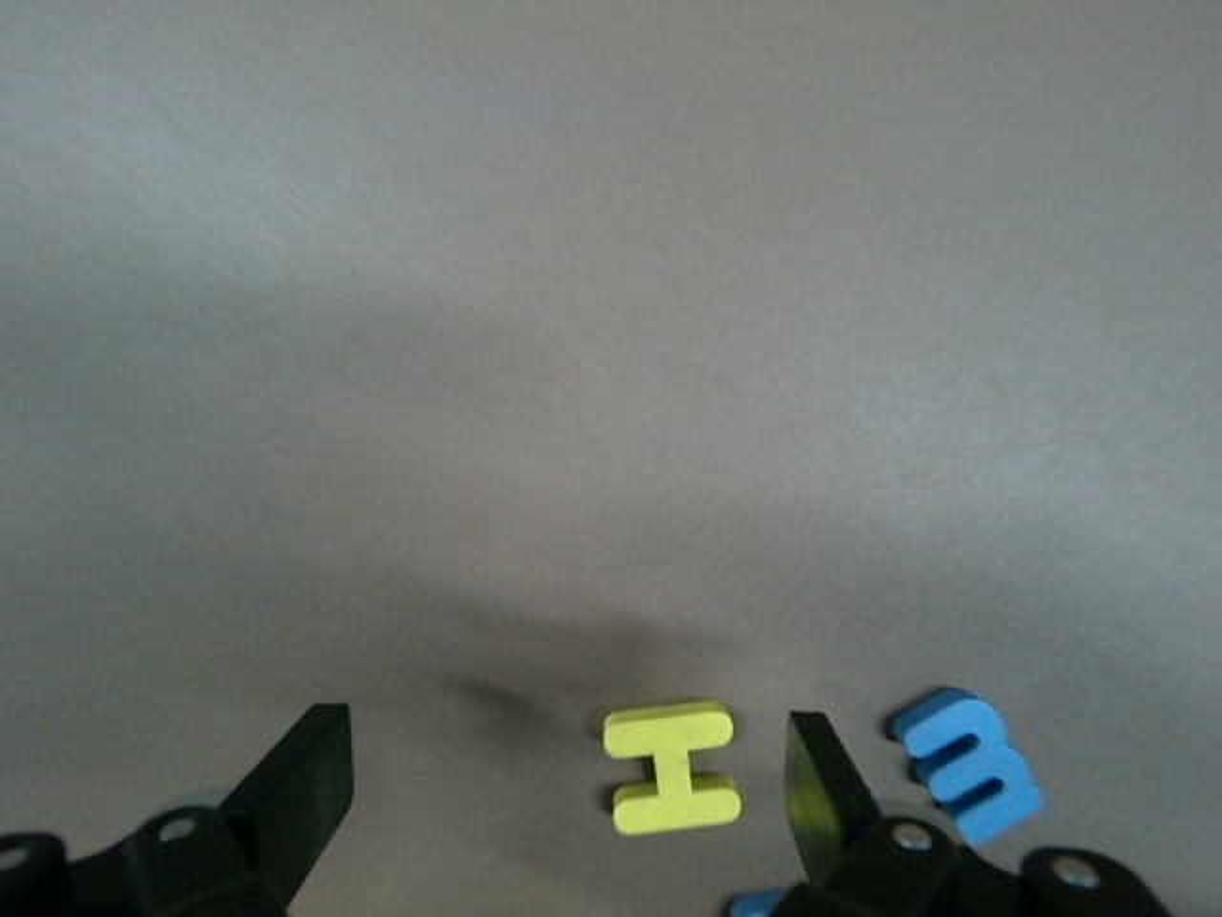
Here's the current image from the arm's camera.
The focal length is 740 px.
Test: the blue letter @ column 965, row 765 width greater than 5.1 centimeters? No.
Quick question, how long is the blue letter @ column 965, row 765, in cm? 3.8 centimeters.
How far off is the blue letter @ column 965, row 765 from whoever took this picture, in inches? 7.2 inches.
